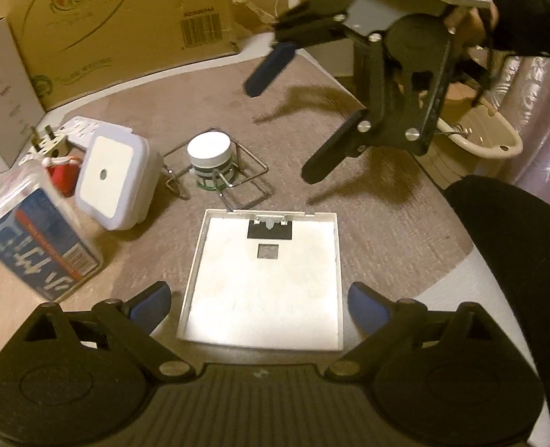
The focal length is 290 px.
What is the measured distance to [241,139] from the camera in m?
0.24

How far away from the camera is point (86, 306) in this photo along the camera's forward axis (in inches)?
5.95

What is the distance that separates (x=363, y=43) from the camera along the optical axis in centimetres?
15.9

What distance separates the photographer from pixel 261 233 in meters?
0.18

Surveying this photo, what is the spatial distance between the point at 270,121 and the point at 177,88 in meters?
0.14

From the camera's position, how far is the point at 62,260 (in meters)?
0.14

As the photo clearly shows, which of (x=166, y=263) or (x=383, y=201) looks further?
(x=383, y=201)

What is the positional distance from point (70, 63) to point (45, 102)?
79mm

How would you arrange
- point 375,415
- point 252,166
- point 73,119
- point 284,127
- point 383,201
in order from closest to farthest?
1. point 375,415
2. point 383,201
3. point 252,166
4. point 284,127
5. point 73,119

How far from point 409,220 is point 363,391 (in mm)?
155

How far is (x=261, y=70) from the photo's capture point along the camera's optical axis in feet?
0.70

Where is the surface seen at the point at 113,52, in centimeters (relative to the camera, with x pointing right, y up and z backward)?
(-21.8, 23.3, -30.1)

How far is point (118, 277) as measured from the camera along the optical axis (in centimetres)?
16.5

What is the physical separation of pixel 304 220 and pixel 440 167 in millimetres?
725

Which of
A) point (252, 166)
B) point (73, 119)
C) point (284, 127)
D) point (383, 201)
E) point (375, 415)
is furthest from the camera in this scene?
point (73, 119)

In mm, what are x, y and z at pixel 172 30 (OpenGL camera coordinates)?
(-135, 258, -309)

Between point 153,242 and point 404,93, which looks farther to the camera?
point 153,242

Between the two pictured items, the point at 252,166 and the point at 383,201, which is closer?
the point at 383,201

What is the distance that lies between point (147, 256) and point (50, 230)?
2.62 inches

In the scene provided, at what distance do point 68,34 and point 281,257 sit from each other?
39.6 centimetres

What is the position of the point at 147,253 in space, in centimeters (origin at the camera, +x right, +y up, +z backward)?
(-8.3, -2.0, -17.7)

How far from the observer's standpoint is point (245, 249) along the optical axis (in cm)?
17.8

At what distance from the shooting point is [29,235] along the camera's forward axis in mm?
111
